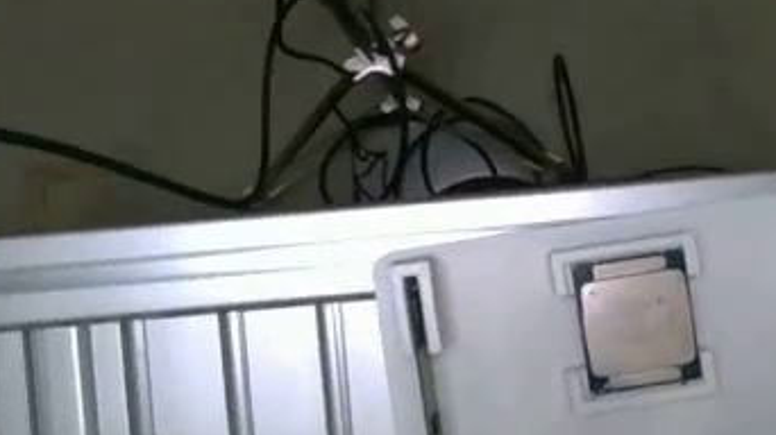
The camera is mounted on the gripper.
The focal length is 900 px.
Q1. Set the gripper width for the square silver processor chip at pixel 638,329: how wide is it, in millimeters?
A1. Just about 42 millimeters.

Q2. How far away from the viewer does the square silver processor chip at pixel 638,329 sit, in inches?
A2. Close to 13.7 inches.

